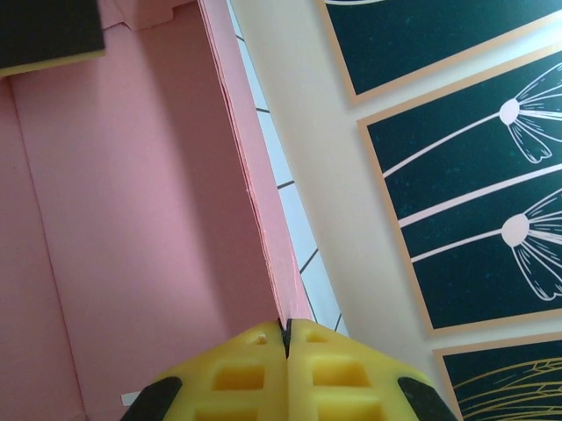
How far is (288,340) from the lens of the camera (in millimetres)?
77

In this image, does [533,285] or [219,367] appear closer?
[219,367]

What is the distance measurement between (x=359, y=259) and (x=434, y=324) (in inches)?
5.58

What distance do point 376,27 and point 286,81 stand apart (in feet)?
0.443

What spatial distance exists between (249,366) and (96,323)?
13.4cm

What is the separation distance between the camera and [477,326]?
18.90 inches

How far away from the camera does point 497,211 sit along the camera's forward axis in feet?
1.459

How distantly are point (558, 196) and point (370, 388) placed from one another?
0.487 meters

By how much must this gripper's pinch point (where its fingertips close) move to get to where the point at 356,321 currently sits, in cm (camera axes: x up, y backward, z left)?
(-12.8, -43.0, -11.3)

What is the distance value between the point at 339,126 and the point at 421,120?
0.108 m

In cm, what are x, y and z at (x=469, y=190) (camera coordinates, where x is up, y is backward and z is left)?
(3.1, -45.0, -24.6)

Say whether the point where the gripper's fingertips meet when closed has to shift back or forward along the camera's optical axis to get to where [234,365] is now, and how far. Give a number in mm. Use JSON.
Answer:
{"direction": "back", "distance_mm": 23}

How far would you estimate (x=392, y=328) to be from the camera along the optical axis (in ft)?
1.688

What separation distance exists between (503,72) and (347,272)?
325 mm

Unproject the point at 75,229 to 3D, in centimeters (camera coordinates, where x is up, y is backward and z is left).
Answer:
(-0.7, -16.7, 10.0)

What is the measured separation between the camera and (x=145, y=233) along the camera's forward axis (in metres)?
0.162

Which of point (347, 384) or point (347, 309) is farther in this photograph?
point (347, 309)

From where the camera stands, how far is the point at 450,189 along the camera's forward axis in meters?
0.457

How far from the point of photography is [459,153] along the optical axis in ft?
1.462

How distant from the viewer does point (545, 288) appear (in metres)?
0.444

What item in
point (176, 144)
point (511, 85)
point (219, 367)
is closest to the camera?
point (219, 367)

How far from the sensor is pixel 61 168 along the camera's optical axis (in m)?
0.166

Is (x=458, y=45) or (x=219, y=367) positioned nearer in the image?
(x=219, y=367)

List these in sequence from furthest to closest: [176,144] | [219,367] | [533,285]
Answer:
[533,285]
[176,144]
[219,367]

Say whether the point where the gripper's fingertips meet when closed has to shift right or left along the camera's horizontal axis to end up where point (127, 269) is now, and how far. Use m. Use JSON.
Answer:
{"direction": "left", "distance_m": 0.075}

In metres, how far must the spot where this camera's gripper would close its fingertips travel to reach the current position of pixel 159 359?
0.099

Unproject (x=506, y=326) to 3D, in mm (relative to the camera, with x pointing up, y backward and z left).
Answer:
(-154, -469, -308)
